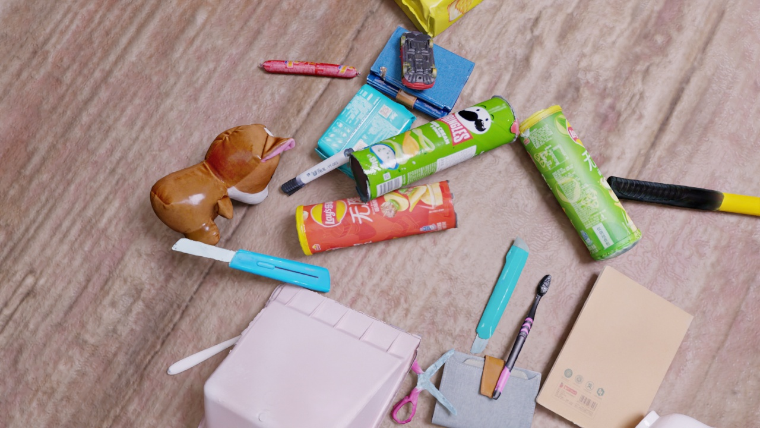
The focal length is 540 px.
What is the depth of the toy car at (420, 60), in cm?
77.0
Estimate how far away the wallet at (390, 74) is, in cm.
80.3
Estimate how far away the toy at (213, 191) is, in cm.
75.0
